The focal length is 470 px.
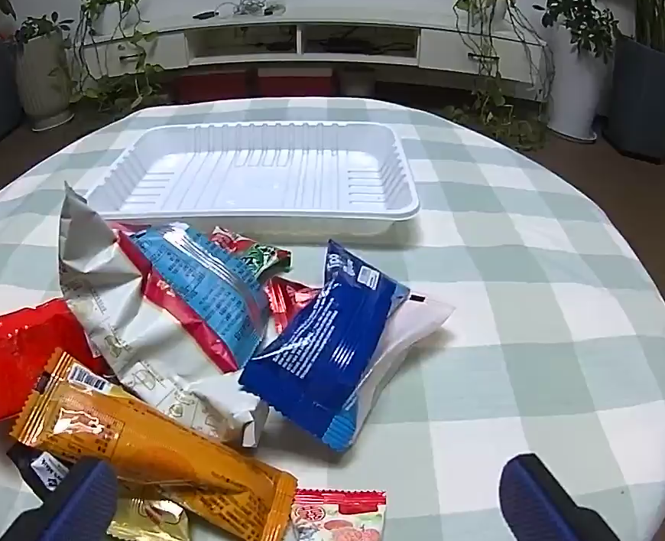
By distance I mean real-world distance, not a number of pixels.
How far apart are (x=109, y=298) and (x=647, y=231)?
1.708 m

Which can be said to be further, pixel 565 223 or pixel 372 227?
pixel 565 223

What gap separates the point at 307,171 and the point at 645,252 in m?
1.322

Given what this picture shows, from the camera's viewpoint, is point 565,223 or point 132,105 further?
point 132,105

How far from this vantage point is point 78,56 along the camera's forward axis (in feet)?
5.972

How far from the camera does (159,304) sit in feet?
0.733

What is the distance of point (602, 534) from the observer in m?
0.066

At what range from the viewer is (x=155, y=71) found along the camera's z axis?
185.9 cm

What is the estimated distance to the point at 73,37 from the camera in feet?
6.031

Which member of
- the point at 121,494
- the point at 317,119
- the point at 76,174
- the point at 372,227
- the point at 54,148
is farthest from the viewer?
the point at 54,148

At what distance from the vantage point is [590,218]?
43.0cm

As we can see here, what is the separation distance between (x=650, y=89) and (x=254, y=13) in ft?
5.963

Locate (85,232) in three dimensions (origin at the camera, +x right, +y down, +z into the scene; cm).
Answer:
(-12.0, -2.1, 20.8)

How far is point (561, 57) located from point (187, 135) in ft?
6.240

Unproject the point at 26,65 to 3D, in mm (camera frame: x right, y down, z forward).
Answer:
(-1447, -1049, 1769)

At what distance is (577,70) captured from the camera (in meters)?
1.752

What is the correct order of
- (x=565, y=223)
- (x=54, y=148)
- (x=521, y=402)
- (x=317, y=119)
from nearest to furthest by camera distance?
1. (x=521, y=402)
2. (x=565, y=223)
3. (x=317, y=119)
4. (x=54, y=148)

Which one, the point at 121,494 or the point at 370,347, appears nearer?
the point at 121,494

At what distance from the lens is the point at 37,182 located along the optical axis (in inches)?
18.43

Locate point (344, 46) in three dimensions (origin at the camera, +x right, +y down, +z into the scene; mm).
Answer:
(65, -1027, 1976)

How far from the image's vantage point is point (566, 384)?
25.9 centimetres

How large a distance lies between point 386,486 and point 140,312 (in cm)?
14.8

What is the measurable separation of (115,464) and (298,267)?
0.203 m
